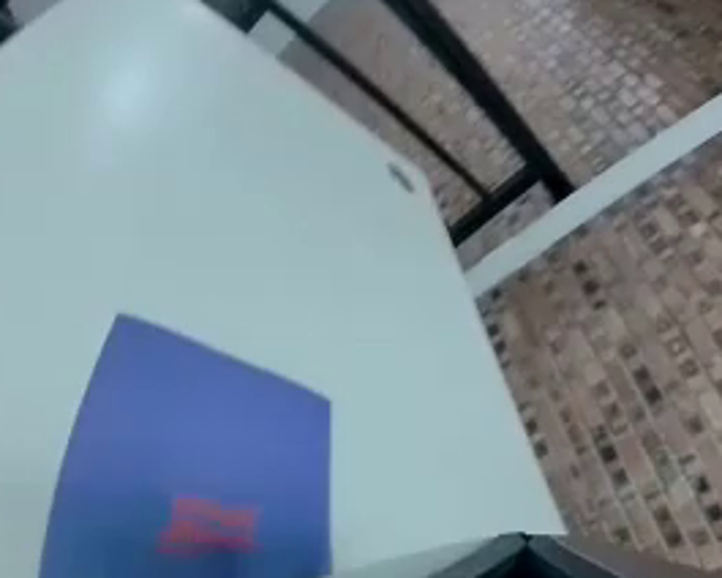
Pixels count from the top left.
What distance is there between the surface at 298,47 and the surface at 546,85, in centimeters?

about 436.1 centimeters

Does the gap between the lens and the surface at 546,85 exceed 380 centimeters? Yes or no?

no

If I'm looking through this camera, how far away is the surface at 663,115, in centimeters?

about 111.2 centimeters

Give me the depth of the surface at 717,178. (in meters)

about 0.894 meters

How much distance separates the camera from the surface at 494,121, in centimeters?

about 106.0 centimeters

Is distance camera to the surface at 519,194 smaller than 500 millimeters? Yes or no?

no

